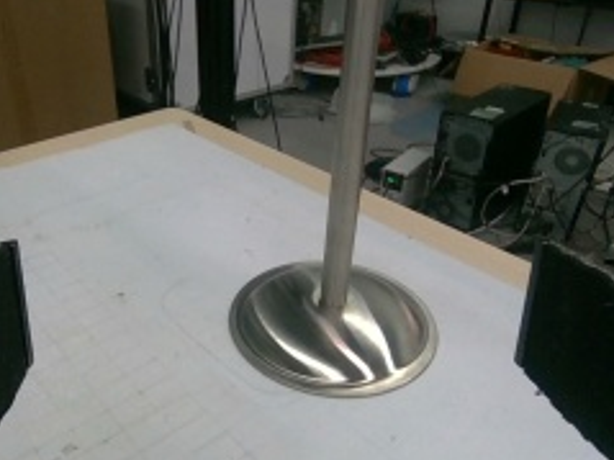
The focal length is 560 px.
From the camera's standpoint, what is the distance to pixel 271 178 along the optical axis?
2.023 ft

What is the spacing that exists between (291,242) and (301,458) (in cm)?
22.7

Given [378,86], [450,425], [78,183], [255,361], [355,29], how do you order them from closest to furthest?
[355,29]
[450,425]
[255,361]
[78,183]
[378,86]

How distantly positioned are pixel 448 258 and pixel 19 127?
1829 millimetres

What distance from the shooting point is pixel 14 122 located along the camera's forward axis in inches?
72.93

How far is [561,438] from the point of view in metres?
0.34

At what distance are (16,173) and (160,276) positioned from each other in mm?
282

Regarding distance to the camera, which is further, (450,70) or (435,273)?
(450,70)

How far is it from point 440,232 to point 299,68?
99.93 inches

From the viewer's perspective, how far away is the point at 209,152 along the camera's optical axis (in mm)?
675

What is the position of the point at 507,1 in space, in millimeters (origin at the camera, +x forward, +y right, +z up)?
(3132, 1019, 1188)

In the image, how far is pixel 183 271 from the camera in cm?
45.7

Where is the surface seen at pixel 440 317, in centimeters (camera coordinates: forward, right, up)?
(42.8, 9.5, -6.4)

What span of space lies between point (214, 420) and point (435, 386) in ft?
0.47

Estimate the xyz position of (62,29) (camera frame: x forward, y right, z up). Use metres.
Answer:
(1.832, -0.841, 0.696)

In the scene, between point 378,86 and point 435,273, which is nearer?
point 435,273

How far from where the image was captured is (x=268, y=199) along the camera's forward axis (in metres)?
0.58

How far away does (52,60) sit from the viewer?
6.071 ft

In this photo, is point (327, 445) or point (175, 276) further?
point (175, 276)

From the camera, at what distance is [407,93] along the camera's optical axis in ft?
10.02

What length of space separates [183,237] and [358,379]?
220 mm

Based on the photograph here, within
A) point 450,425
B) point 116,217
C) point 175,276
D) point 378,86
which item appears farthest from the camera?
point 378,86

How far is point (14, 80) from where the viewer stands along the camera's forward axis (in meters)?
1.80
